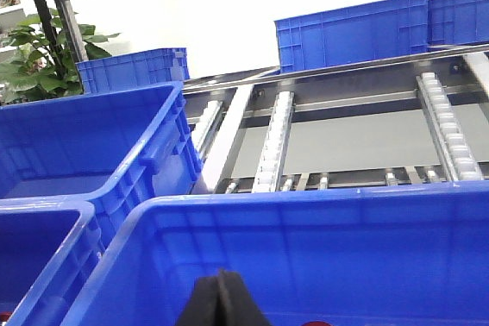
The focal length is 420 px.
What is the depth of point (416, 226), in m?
0.361
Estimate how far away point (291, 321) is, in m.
0.460
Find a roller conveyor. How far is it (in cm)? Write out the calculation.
Location: (274, 140)
Edges: (264, 140), (286, 145)
Size in pixels = sqrt((286 - 264)**2 + (145 - 140)**2) = 23 px
Real size ~ 4.3 cm
Distance = focal length * real size / size in pixels = 420 * 4.3 / 23 = 78.5 cm
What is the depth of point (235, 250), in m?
0.429
